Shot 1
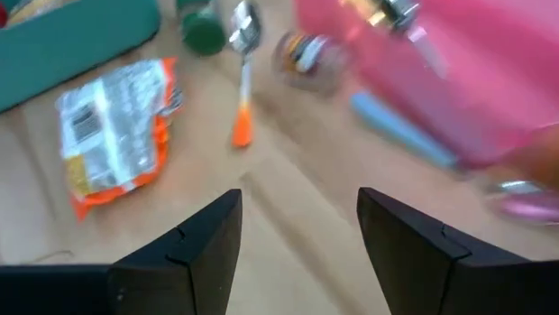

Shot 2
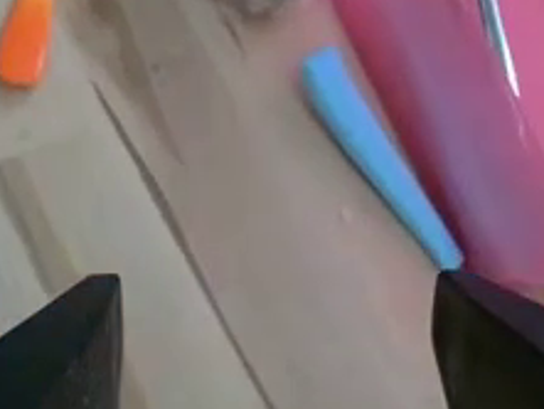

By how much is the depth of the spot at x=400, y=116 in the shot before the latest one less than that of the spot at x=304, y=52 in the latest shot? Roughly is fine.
0.06 metres
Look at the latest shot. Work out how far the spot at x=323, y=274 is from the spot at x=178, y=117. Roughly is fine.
0.07 metres
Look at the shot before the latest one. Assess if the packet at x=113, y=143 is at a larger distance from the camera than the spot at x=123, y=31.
no
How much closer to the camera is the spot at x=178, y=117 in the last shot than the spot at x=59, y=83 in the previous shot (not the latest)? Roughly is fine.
0.04 metres
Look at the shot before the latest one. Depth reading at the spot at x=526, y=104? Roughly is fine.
0.23 metres
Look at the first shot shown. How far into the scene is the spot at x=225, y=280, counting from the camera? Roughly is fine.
0.08 metres
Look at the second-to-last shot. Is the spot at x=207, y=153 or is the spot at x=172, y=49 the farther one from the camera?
the spot at x=172, y=49
